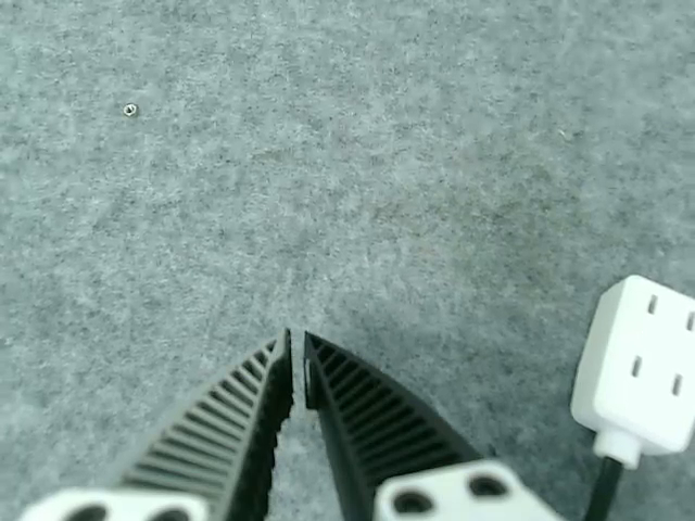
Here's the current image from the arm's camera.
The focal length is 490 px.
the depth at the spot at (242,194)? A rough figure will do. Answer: 188mm
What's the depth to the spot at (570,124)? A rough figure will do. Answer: 199mm
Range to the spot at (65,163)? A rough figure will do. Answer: 192mm
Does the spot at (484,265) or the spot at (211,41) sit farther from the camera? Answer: the spot at (211,41)
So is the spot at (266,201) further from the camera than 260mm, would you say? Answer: no
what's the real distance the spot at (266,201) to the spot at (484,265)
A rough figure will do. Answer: 85mm
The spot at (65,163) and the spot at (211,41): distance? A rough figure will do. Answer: 79mm
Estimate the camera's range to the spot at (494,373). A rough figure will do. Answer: 165mm
